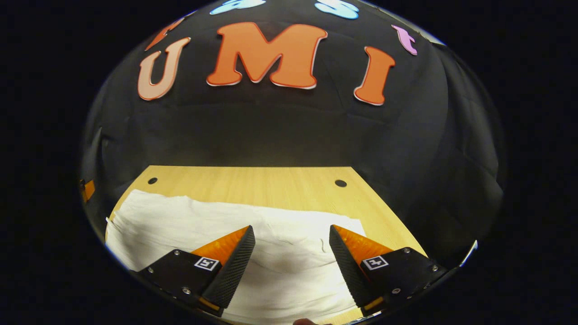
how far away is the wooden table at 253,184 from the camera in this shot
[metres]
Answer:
~0.526 metres
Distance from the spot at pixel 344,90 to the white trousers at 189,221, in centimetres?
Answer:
~66.7 centimetres
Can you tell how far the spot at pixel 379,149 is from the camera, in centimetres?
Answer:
~60.1 centimetres
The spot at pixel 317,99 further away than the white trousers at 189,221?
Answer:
yes
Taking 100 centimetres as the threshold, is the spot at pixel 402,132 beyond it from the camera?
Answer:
no
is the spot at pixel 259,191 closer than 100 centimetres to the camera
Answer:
yes
